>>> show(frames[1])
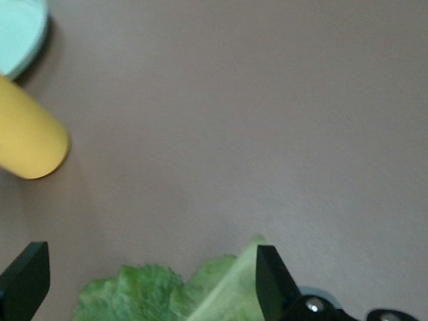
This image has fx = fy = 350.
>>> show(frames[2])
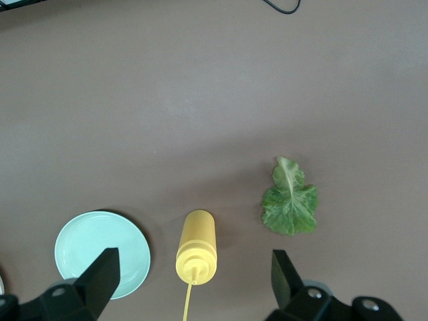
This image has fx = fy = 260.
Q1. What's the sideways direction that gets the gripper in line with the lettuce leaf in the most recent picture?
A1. Right

